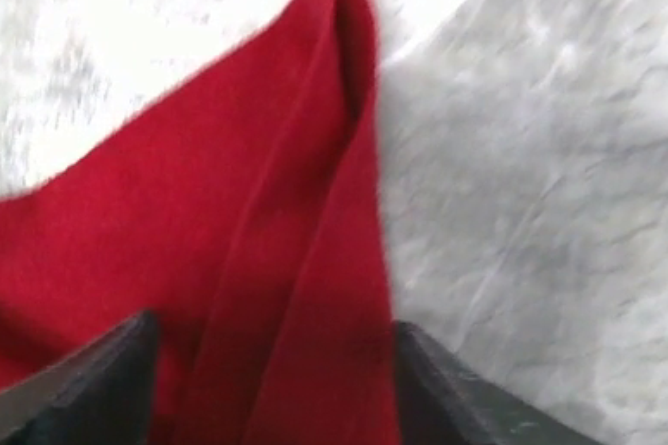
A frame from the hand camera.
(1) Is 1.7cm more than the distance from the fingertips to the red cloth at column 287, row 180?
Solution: No
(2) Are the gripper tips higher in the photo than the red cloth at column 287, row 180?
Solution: No
